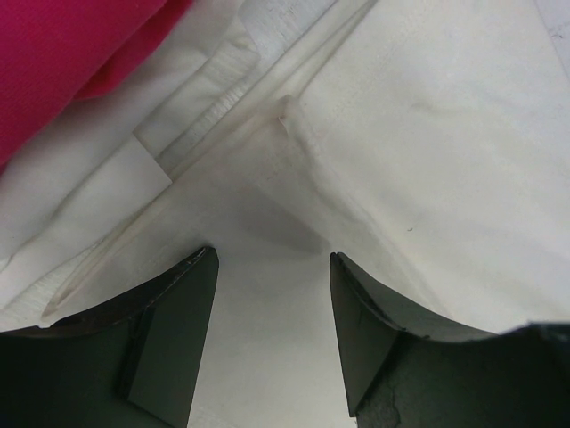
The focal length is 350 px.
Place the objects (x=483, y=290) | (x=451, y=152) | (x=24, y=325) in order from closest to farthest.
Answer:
(x=24, y=325), (x=451, y=152), (x=483, y=290)

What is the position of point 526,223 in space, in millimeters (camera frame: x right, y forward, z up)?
(139, 197, -3)

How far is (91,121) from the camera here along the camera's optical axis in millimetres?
101

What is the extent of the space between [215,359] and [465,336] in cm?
13.6

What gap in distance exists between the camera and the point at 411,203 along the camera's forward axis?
17.2cm

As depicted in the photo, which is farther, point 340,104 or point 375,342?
point 340,104

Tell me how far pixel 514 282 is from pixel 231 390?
6.89 inches

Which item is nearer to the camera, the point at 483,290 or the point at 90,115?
the point at 90,115

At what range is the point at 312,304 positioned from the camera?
174 mm

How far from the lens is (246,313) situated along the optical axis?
16.7 cm

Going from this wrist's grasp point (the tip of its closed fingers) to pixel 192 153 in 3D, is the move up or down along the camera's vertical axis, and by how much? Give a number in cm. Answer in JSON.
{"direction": "up", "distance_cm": 4.2}

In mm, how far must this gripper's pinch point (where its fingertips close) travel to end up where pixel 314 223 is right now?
27

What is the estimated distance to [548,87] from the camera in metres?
0.173

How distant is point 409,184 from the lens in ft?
0.553

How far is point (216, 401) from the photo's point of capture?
7.05 inches

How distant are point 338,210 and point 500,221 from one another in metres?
0.099

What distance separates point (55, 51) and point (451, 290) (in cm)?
20.2

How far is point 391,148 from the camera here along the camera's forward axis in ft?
0.526

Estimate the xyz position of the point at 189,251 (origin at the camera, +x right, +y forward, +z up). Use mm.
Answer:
(-40, 150, -14)

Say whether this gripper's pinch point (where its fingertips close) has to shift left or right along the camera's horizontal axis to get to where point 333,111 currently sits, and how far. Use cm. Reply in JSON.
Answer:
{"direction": "right", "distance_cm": 2.6}

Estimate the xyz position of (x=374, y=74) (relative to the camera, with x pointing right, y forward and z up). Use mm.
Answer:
(39, 147, 61)

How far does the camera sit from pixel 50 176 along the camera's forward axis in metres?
0.102

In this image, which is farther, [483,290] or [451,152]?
[483,290]

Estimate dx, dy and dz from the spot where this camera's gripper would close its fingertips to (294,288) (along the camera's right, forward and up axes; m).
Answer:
(0.010, 0.020, -0.017)

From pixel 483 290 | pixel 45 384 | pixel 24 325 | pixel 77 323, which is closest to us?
pixel 45 384

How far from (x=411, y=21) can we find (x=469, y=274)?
0.443ft

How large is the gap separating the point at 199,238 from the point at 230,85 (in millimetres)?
64
